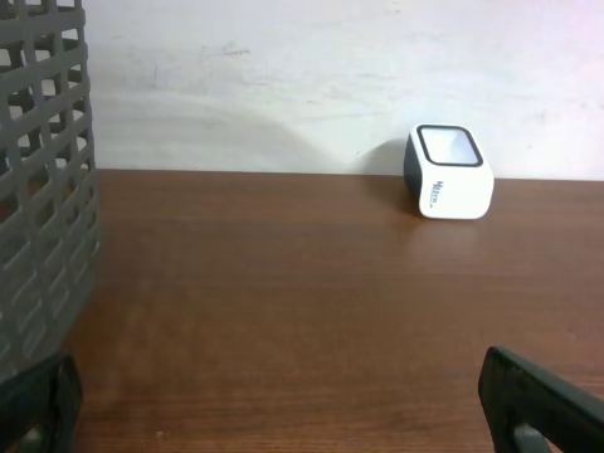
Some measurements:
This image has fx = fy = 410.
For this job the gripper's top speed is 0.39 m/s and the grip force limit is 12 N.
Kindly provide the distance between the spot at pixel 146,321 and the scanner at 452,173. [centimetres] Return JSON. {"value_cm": 38.2}
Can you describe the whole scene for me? A brown wooden surface sits against a scuffed white wall, with a small white and black boxy device near the back on the right. Part of a grey lattice-sided container stands on the left. Two dark gripper fingers poke in at the lower corners.
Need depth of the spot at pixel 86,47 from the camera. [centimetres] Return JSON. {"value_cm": 28.1}
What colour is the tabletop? Dark reddish brown
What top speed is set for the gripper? 0.39 m/s
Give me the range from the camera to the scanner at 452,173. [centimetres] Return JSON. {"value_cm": 50.2}
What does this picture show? It shows a gripper's view of a brown table with a small white and black device near a white wall and a grey perforated container at the left edge.
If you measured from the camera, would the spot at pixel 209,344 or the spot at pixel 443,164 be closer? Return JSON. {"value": "spot at pixel 209,344"}
